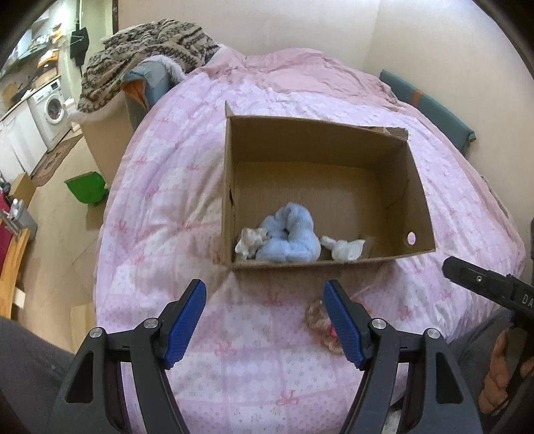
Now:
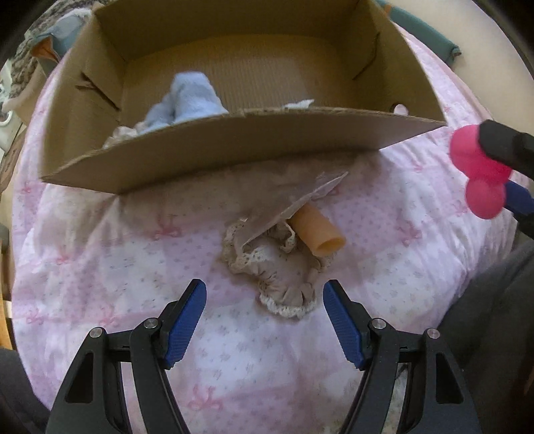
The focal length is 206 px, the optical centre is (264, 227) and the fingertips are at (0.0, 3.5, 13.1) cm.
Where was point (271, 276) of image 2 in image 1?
[332, 331]
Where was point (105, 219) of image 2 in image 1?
[227, 286]
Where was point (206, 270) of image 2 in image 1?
[295, 326]
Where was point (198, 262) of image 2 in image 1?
[291, 321]
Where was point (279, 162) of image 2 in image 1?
[337, 268]
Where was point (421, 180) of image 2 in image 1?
[418, 279]
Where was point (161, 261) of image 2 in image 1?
[269, 319]
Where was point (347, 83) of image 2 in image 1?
[382, 211]
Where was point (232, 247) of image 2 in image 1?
[313, 315]
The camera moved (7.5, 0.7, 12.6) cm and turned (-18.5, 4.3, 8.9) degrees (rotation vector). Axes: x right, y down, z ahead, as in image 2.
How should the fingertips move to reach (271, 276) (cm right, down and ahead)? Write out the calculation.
Same point in image 1: (332, 331)
Lens distortion: too large to triangulate
Depth by eye ≈ 13.4 cm
Right of the camera = (x - centre x) · depth / focal length = (271 - 264) · 13.4 / 206 = 0.5 cm
Down from the camera = (y - centre y) · depth / focal length = (276 - 227) · 13.4 / 206 = 3.2 cm
Offset = (right, down, depth) - fingertips = (0.5, 3.2, 13.4) - (0.0, 3.5, 13.1) = (0.5, -0.3, 0.3) cm
Between the fingers? yes
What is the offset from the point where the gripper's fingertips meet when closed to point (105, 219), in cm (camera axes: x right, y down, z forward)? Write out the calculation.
Same point in image 1: (227, 286)
Lens distortion: too large to triangulate
Depth by eye ≈ 14.1 cm
Right of the camera ≈ -13.9 cm
Down from the camera ≈ -0.7 cm
Offset = (right, down, depth) - fingertips = (-13.9, -0.7, 14.1) - (0.0, 3.5, 13.1) = (-13.9, -4.2, 1.0) cm
Between the fingers? no
